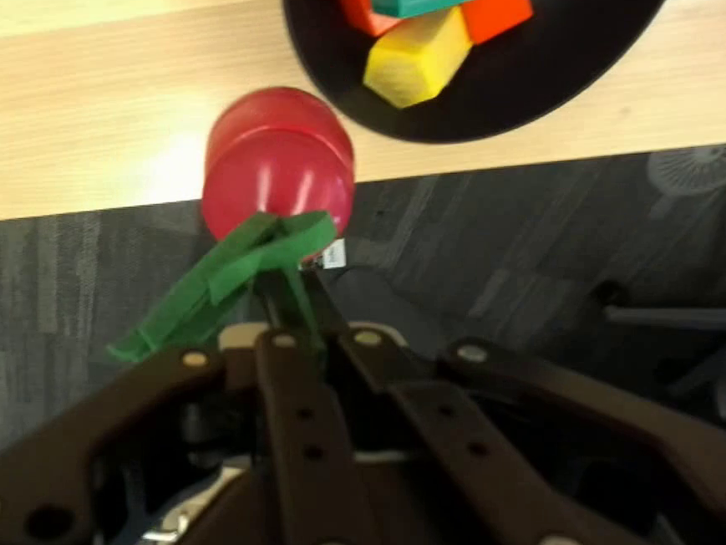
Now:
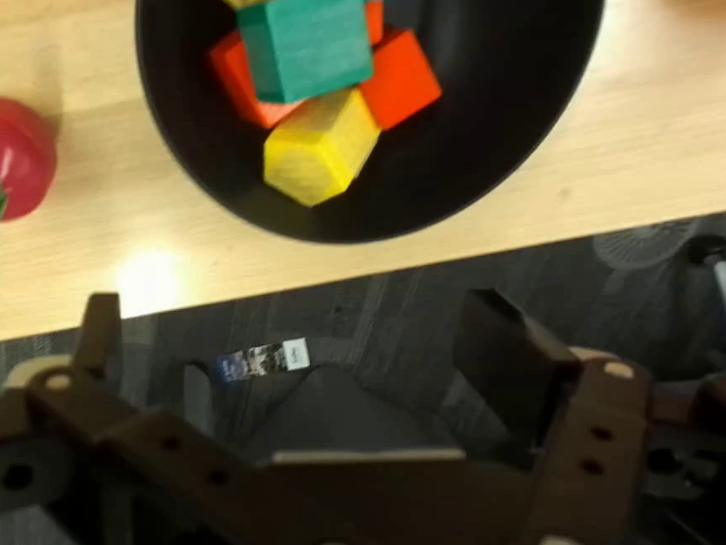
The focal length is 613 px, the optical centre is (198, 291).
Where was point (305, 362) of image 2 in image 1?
[341, 262]
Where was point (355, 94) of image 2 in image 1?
[455, 11]
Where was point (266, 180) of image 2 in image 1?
[365, 82]
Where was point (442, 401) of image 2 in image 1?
[469, 310]
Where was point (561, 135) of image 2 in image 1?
[632, 58]
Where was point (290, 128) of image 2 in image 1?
[395, 38]
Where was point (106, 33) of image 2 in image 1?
out of view
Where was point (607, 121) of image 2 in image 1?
[676, 47]
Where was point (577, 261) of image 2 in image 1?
[627, 183]
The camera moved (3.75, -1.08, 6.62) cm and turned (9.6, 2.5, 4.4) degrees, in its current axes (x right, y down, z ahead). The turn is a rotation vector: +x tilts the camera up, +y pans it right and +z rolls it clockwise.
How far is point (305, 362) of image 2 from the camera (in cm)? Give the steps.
Match in image 1: (341, 262)
Lens distortion: small
Corrected for the turn = (341, 262) rotated by (-9.6, -2.5, -4.4) degrees = (315, 355)
Shift in x = 315 − 305 = 10 px
Pixels from centre = 315 − 198 = 117 px
Depth = (focal length × move right − pixels from centre × move ahead) ÷ shift = (613 × 3.75 − 117 × 6.62) ÷ 10 = (2298.75 − 774.54) ÷ 10 = 1524.21 ÷ 10 = 152.4 cm
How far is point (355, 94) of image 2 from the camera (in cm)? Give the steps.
Match in image 1: (455, 11)
Lens distortion: small
Corrected for the turn = (455, 11) rotated by (-9.6, -2.5, -4.4) degrees = (393, 115)
Shift in x = 393 − 355 = 38 px
Pixels from centre = 393 − 198 = 195 px
Depth = (focal length × move right − pixels from centre × move ahead) ÷ shift = (613 × 3.75 − 195 × 6.62) ÷ 38 = (2298.75 − 1290.9) ÷ 38 = 1007.85 ÷ 38 = 26.5 cm
